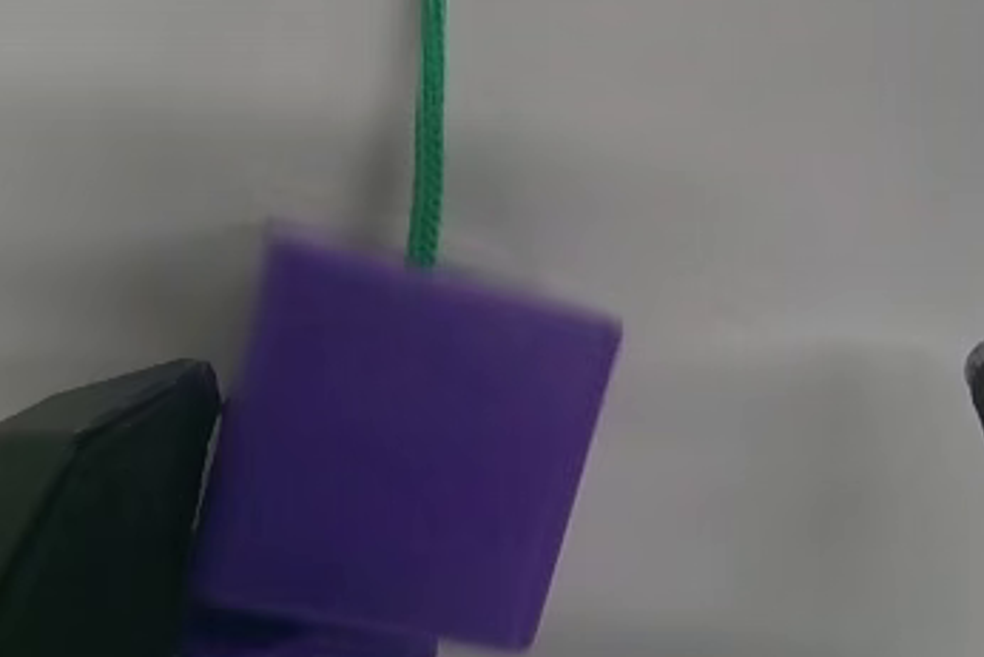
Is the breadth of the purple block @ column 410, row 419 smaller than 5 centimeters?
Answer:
yes
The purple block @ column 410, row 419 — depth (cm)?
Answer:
~8.6 centimeters
